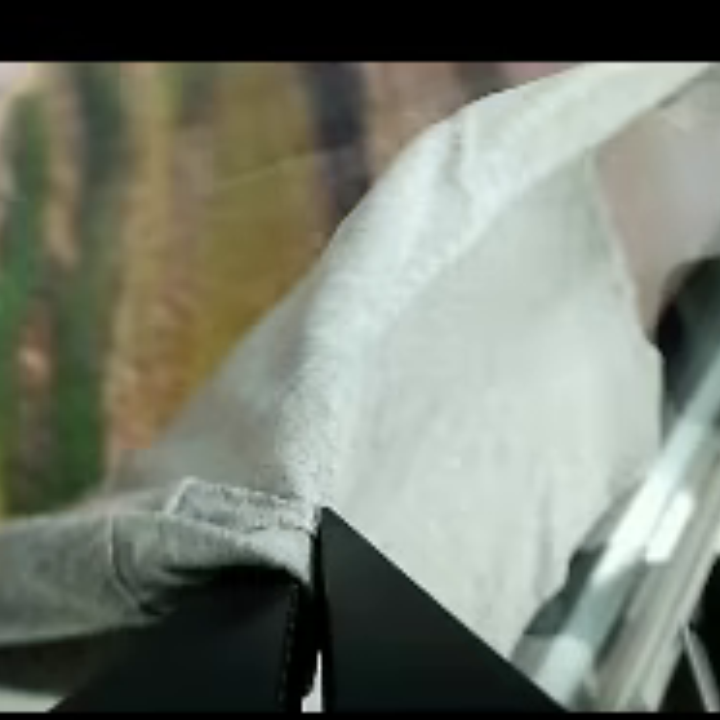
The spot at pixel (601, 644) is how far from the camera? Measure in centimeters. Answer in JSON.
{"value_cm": 66.8}
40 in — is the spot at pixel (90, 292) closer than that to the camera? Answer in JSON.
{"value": true}
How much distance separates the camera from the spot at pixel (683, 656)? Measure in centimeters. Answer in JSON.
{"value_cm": 72.5}
